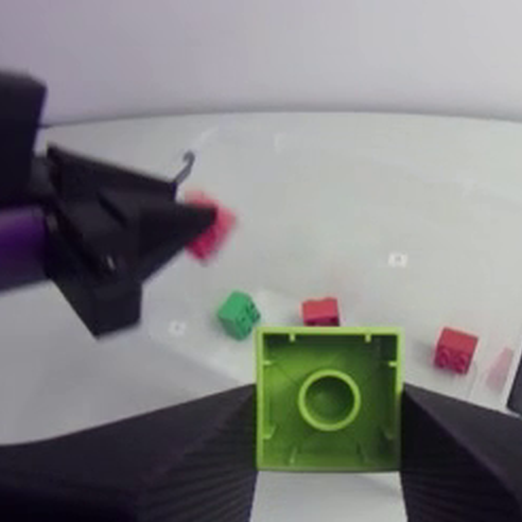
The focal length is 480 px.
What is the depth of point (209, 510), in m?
0.06
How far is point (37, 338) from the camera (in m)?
0.47
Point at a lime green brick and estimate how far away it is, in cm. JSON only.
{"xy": [327, 368], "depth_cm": 10.5}
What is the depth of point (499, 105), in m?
0.63
